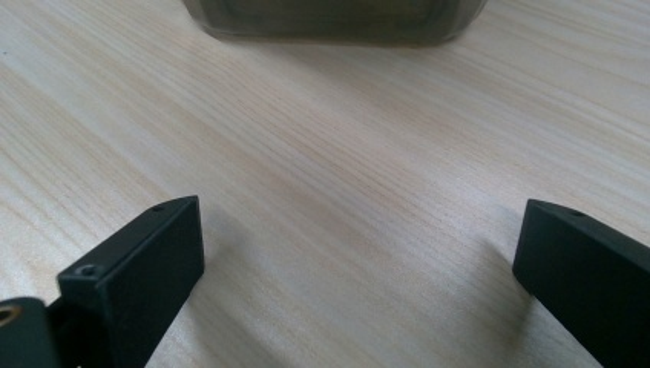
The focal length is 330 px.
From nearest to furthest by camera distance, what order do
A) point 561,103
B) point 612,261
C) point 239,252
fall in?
point 612,261 → point 239,252 → point 561,103

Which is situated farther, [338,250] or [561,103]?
[561,103]

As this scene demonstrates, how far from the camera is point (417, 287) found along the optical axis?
9.6 centimetres

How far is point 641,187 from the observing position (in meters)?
0.110

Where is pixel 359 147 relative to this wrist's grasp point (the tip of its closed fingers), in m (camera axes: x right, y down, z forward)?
(0.004, -0.019, 0.006)

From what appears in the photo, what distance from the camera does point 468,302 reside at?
0.309ft

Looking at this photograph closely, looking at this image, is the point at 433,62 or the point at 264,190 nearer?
the point at 264,190

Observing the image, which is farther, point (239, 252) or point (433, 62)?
point (433, 62)

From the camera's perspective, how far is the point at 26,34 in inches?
5.55

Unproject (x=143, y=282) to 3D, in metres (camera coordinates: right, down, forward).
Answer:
(-0.033, 0.018, 0.060)

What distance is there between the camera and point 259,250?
101mm

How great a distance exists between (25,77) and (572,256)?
7.55 inches

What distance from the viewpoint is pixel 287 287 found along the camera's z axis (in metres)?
0.097

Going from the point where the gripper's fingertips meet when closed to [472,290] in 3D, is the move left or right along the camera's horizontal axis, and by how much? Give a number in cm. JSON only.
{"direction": "right", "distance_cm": 3.4}

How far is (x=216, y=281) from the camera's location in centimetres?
9.8

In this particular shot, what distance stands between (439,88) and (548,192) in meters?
0.054

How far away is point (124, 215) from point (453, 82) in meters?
0.128

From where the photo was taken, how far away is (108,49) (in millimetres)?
139

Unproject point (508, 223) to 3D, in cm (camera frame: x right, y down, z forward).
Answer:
(5.8, 1.2, 10.5)

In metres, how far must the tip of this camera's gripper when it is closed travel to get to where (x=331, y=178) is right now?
0.010

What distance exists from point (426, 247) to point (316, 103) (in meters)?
0.066

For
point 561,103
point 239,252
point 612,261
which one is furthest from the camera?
point 561,103

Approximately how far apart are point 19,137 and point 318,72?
11.2cm

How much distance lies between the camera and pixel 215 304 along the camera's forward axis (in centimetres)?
9.5

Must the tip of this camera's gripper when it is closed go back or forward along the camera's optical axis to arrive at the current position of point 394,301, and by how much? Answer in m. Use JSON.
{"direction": "back", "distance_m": 0.018}

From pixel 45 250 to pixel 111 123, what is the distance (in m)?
0.048

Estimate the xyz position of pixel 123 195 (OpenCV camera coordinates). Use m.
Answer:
(-0.067, 0.004, 0.110)
